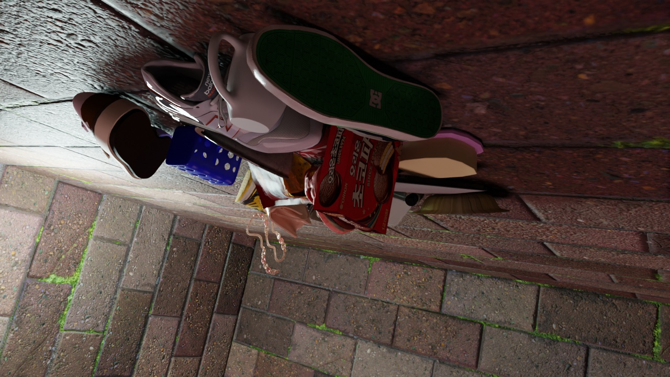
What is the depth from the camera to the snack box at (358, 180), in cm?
63.7
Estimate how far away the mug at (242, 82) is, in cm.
51.0
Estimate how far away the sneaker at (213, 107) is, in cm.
59.1
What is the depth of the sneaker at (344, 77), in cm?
51.5
